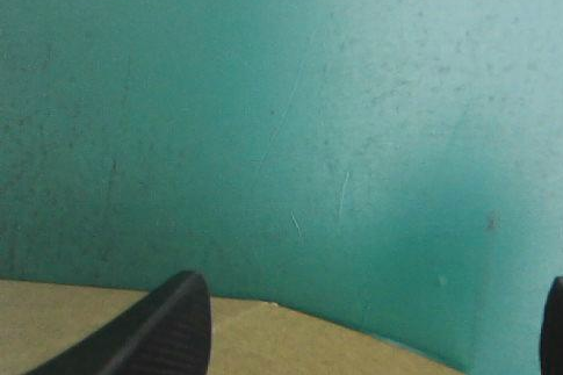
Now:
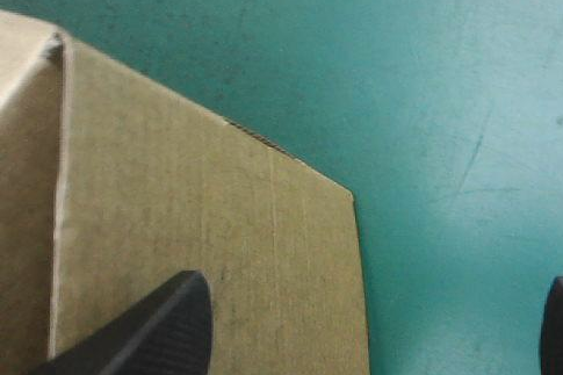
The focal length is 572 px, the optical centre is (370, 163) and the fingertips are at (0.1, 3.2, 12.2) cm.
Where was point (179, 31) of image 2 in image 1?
[44, 207]
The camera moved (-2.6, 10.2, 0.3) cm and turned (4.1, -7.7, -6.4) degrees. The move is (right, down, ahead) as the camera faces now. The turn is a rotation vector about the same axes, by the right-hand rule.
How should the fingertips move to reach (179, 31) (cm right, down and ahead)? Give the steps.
Same point in image 1: (44, 207)
Lens distortion: small
Corrected for the turn = (44, 207) rotated by (-4.1, 7.7, 6.4) degrees = (133, 214)
Parallax in y = 214 - 31 = 183 px
Pixels from centre = 214 - 163 = 51 px
Depth = (focal length * move down - pixels from centre * move ahead) / parallax = (572 * 10.2 - 51 * 0.3) / 183 = (5834.4 - 15.3) / 183 = 5819.1 / 183 = 31.8 cm
Right of the camera = (x - centre x) * depth / focal length = (179 - 370) * 31.8 / 572 = -10.6 cm
Down from the camera = (y - centre y) * depth / focal length = (31 - 163) * 31.8 / 572 = -7.3 cm
From the fingertips = (right, down, depth) - fingertips = (-10.6, -7.3, 31.8) - (0.1, 3.2, 12.2) = (-10.7, -10.5, 19.6) cm
Between the fingers? no
